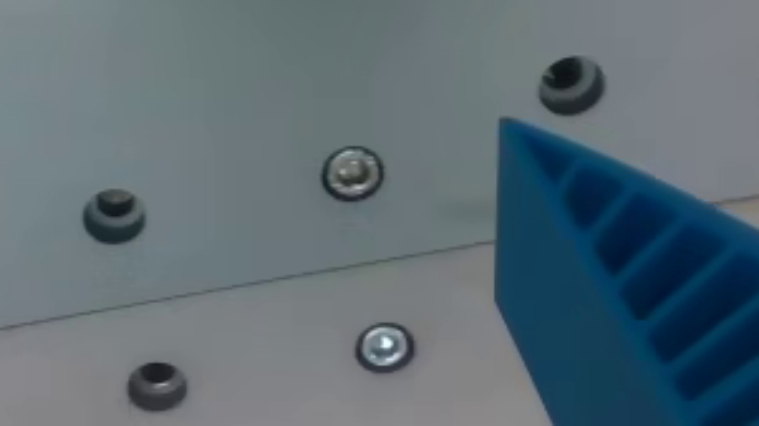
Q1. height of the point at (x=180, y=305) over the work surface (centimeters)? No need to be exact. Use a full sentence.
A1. Measured up from the work surface, the point at (x=180, y=305) is at 0 cm.

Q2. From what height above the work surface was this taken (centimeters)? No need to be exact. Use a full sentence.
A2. The lens's height over the work surface is 39 cm.

